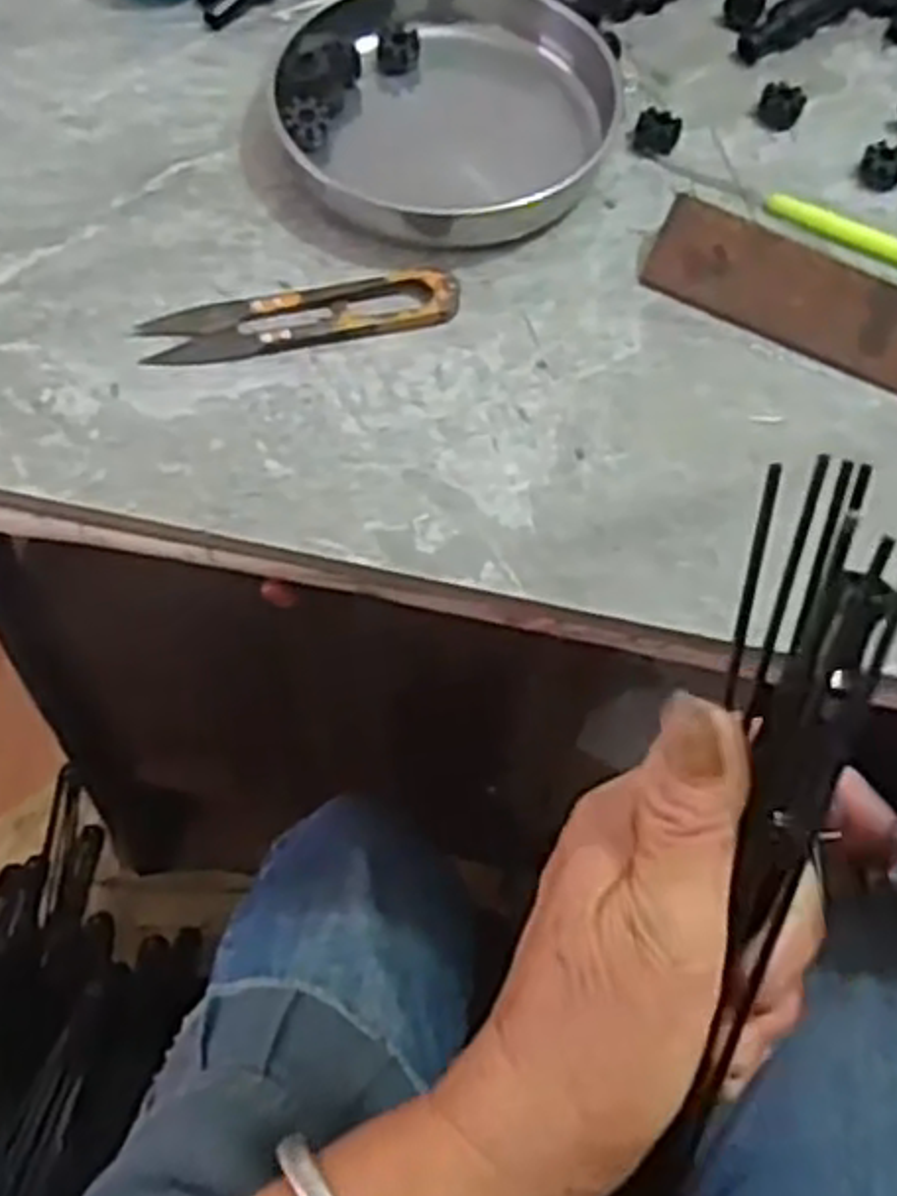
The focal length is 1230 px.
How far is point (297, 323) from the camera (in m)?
0.448
